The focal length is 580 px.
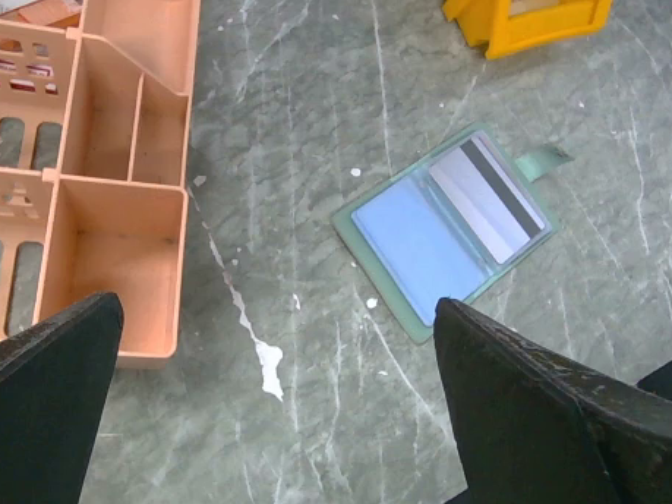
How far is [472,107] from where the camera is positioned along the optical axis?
0.465m

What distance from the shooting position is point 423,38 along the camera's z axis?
46.8 centimetres

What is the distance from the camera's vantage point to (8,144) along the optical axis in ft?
1.116

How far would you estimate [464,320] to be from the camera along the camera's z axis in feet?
0.447

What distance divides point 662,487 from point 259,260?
319 millimetres

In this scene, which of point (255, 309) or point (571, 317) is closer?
point (255, 309)

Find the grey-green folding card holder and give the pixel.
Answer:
(447,232)

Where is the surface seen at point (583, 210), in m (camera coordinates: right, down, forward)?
(0.195, -0.034, 0.474)

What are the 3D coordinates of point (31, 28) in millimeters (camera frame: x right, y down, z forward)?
(-157, -115, 278)

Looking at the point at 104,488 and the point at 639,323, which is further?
the point at 639,323

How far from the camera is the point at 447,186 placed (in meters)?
0.423

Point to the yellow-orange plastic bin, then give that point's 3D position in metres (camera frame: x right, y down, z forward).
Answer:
(554,19), at (0.173, -0.185, 0.468)

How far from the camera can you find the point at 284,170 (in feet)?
1.307

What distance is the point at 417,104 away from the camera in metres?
0.449

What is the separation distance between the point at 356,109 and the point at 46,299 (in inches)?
10.33

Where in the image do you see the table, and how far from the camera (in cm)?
(297,60), 42.5 cm

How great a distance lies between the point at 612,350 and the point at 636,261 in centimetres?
7.9

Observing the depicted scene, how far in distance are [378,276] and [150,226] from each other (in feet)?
0.510

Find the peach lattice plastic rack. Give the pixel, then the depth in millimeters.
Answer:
(114, 198), 288 millimeters

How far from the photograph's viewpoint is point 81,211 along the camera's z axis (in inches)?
12.02

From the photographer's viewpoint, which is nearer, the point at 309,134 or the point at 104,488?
the point at 104,488
